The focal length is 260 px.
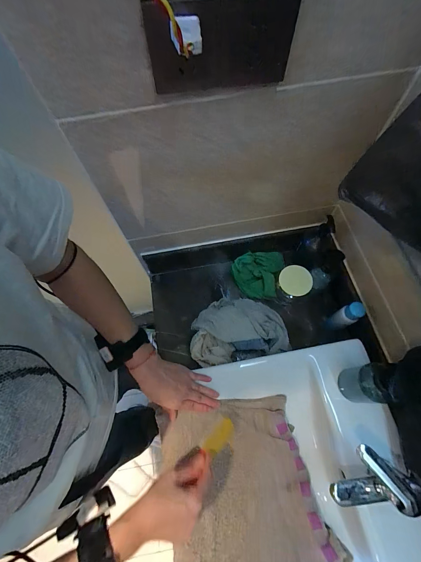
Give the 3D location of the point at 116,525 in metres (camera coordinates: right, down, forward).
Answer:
(-0.119, 0.310, 0.333)

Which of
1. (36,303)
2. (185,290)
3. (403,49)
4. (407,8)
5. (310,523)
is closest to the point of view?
(36,303)

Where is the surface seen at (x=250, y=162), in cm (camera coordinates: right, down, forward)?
(7.5, -22.0, 48.9)

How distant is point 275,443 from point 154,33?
0.697 metres

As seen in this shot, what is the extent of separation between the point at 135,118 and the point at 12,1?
15.6cm

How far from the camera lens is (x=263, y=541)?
489 mm

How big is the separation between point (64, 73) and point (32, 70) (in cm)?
3.4

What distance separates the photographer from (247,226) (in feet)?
2.255

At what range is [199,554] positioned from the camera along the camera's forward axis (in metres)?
0.441

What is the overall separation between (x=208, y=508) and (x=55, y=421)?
0.388 m

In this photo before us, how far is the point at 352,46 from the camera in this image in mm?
390

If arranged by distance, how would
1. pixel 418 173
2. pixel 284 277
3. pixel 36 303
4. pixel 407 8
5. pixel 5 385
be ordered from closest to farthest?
pixel 5 385, pixel 36 303, pixel 418 173, pixel 407 8, pixel 284 277

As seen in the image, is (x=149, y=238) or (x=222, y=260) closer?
(x=149, y=238)

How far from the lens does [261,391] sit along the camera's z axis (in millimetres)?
575

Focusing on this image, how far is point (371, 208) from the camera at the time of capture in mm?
375

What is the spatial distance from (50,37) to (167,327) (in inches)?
23.16

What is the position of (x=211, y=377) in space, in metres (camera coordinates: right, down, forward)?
(0.003, 0.204, 0.556)

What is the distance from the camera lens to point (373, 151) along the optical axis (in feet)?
1.110

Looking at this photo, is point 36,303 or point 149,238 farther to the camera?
point 149,238

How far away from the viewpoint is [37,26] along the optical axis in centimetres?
26.5

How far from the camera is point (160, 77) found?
1.094 feet

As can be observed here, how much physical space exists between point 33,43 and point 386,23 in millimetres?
448

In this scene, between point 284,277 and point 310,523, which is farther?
point 284,277
